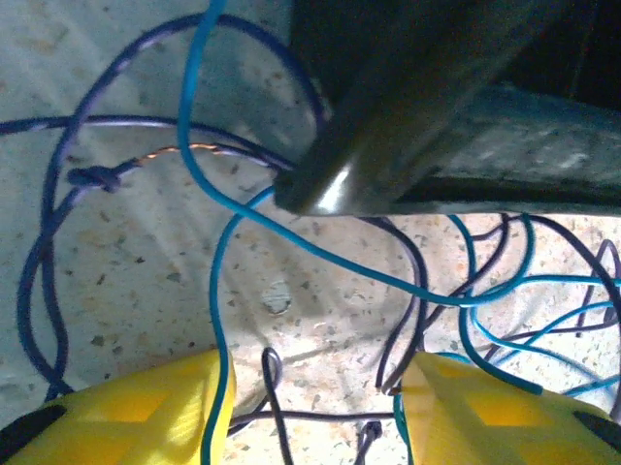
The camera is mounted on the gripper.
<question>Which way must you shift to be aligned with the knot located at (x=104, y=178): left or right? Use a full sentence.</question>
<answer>To bring the tool in line with the knot located at (x=104, y=178), nudge it left.</answer>
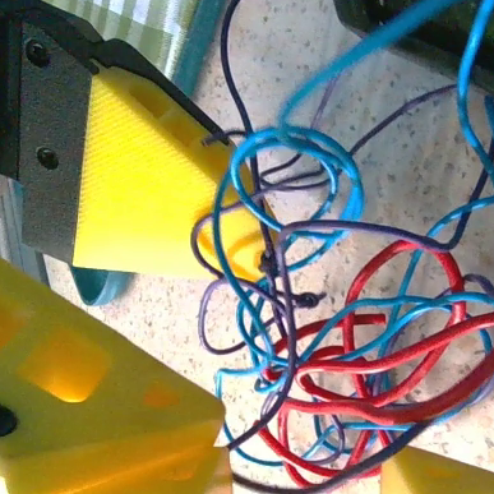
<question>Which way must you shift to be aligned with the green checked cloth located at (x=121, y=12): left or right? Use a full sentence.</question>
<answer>To bring the tool in line with the green checked cloth located at (x=121, y=12), nudge it left.</answer>
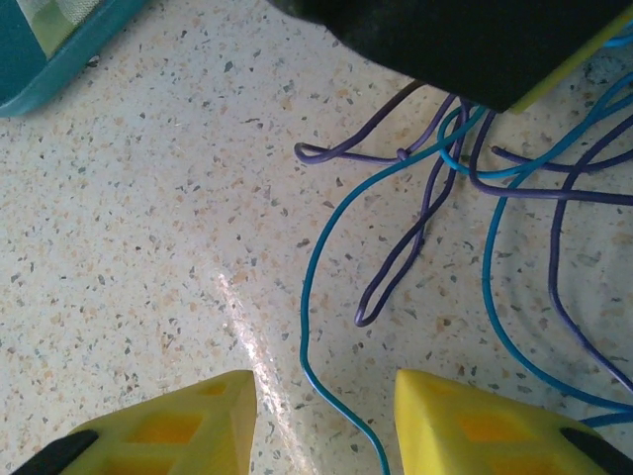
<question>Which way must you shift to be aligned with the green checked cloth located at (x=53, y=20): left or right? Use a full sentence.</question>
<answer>To bring the tool in line with the green checked cloth located at (x=53, y=20), nudge it left.</answer>
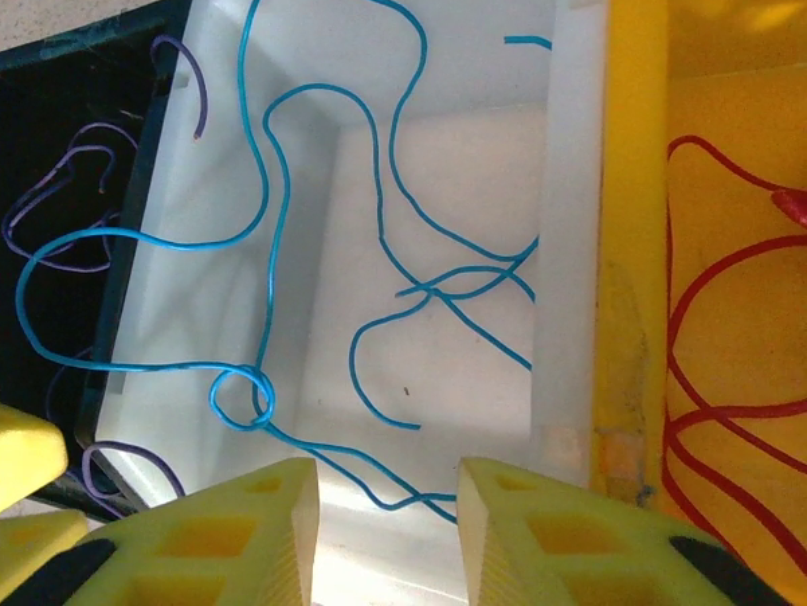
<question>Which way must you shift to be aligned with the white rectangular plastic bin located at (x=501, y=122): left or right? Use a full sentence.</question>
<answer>To bring the tool in line with the white rectangular plastic bin located at (x=501, y=122), nudge it right.</answer>
